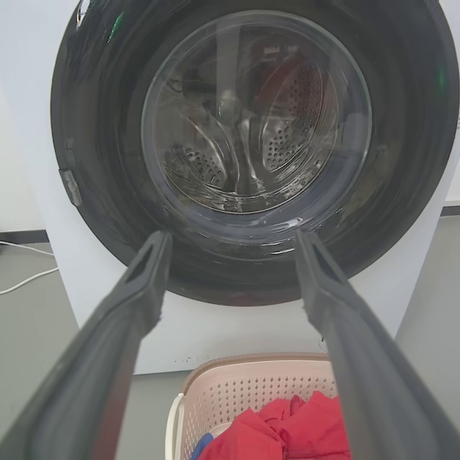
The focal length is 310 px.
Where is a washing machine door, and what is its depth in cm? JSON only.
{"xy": [99, 159], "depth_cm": 38.5}
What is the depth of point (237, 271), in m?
0.48
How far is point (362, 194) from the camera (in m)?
0.45
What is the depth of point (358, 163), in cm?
45.6
